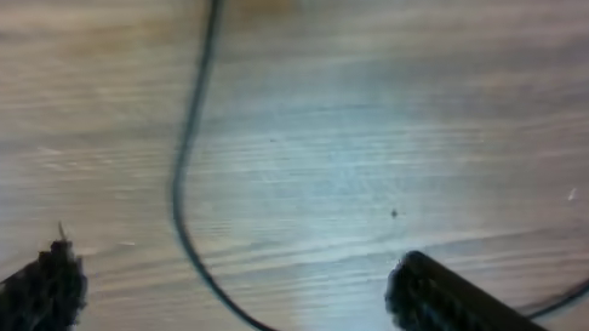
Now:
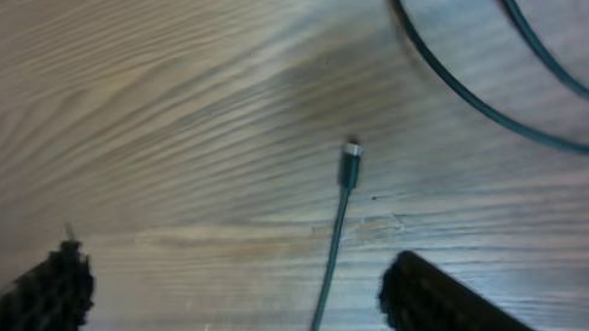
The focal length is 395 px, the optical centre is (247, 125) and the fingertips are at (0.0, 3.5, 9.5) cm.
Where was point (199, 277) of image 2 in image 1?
[28, 84]
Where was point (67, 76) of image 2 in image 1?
out of view
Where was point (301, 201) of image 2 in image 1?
out of view
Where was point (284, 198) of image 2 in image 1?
out of view
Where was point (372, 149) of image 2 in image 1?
out of view
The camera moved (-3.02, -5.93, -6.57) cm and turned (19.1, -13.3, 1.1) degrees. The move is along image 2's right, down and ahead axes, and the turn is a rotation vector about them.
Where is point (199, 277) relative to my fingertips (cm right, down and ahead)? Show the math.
Match in image 1: (28, 84)
Lens distortion: small
With the camera's turn undone = (28, 84) rotated by (-19.1, 13.3, -1.1) degrees = (134, 219)
Shift in x = 134 - 199 = -65 px
Pixels from centre = 134 - 247 = -113 px
Depth = (focal length × move right - pixels from centre × move ahead) / shift = (395 × (-3.02) - (-113) × (-6.57)) / (-65) = (-1192.9 - 742.41) / (-65) = -1935.31 / (-65) = 29.8 cm
Right of the camera = (x - centre x) × depth / focal length = (199 - 247) × 29.8 / 395 = -3.6 cm
Down from the camera = (y - centre y) × depth / focal length = (277 - 125) × 29.8 / 395 = 11.5 cm
Offset = (right, down, depth) - fingertips = (-3.6, 11.5, 29.8) - (0.0, 3.5, 9.5) = (-3.6, 8.0, 20.3) cm
If I closed now, would that point be between the fingertips? no
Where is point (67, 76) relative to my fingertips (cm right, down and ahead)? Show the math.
Match in image 1: out of view, so can't triangulate
Estimated depth ≈ 30.3 cm
Right of the camera = (x - centre x) × depth / focal length = (67 - 247) × 30.3 / 395 = -13.8 cm
Down from the camera = (y - centre y) × depth / focal length = (76 - 125) × 30.3 / 395 = -3.8 cm
Offset = (right, down, depth) - fingertips = (-13.8, -3.8, 30.3) - (0.0, 3.5, 9.5) = (-13.8, -7.3, 20.8) cm
If I closed now, would that point be between the fingertips? no
